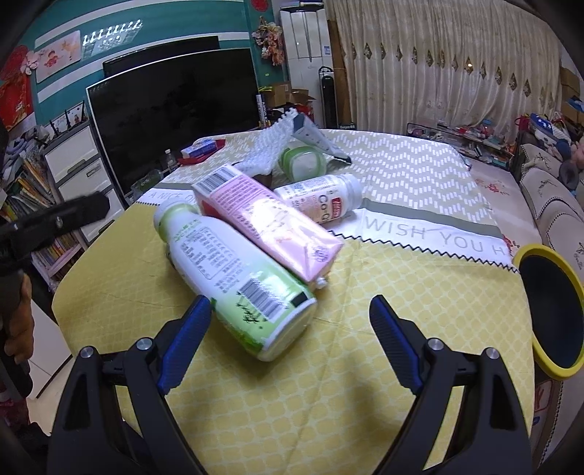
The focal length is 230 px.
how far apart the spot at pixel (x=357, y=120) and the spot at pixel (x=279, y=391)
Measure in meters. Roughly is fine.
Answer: 2.98 meters
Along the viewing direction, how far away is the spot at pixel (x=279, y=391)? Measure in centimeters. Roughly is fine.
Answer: 12 centimeters
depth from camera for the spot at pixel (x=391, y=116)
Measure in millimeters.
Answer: 2213 millimeters
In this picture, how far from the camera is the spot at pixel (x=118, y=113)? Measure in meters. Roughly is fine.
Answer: 0.92 meters
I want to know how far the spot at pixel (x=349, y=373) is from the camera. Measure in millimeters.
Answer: 119 millimeters
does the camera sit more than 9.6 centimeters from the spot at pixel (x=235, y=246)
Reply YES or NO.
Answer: YES
